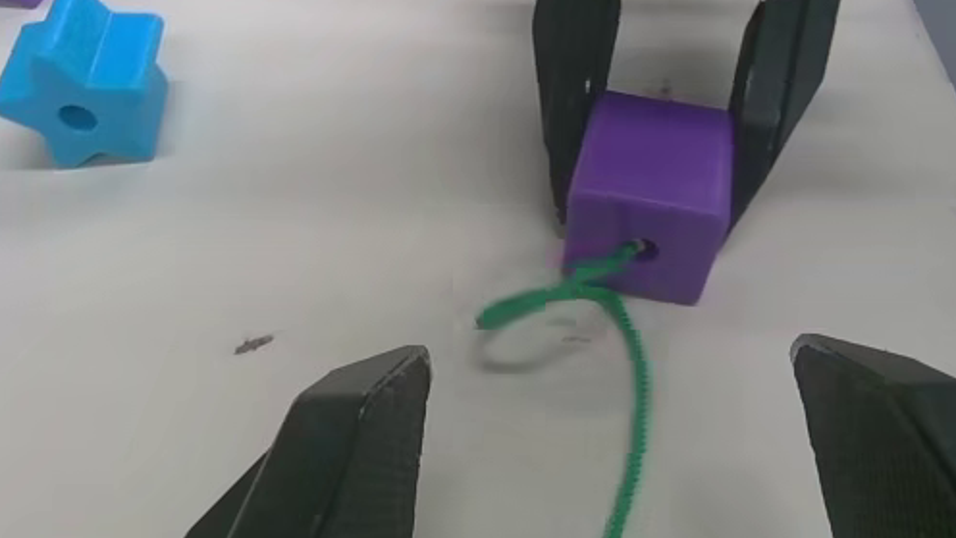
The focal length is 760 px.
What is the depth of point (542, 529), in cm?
12.6
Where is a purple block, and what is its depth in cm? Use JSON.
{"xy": [654, 168], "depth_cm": 14.1}
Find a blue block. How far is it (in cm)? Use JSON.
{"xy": [79, 81], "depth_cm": 15.9}
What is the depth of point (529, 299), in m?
0.153
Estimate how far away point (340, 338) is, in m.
0.150
